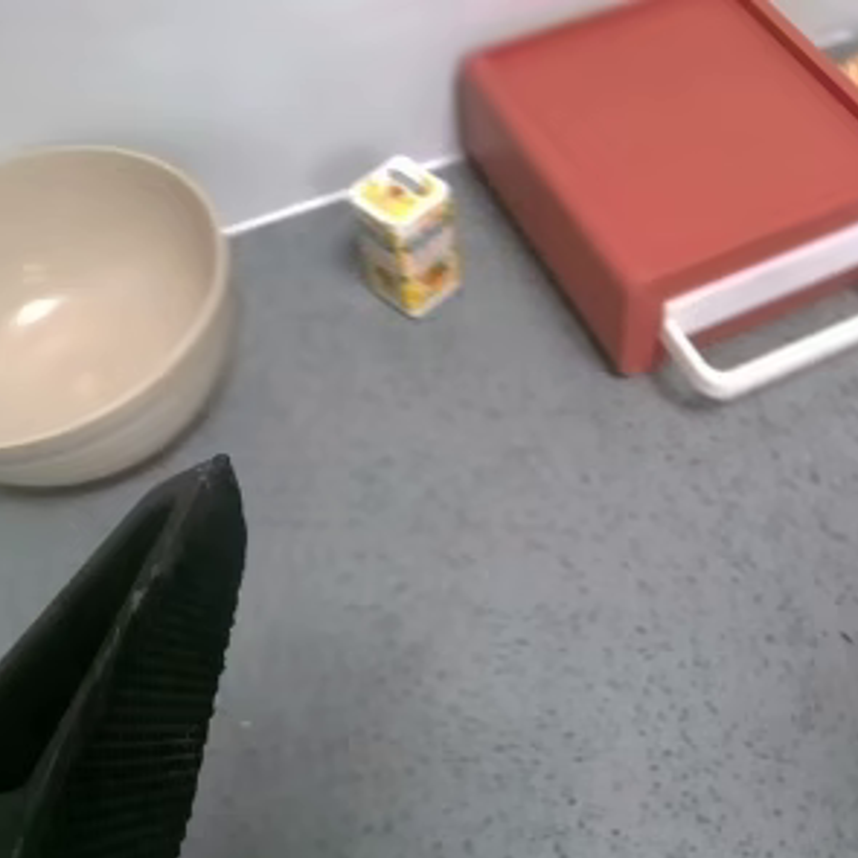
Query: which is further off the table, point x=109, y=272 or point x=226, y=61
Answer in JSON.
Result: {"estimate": "point x=226, y=61"}
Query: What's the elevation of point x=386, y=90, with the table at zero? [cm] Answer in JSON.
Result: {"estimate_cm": 6.3}
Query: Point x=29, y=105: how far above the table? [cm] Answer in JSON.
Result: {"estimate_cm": 11.6}
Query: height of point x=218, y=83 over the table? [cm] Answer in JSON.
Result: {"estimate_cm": 9.7}
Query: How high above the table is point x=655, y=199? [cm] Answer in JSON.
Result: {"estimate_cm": 7.3}
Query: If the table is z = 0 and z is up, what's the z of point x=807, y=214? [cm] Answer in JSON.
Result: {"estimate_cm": 8.1}
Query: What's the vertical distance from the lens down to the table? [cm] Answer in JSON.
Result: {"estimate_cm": 43.7}
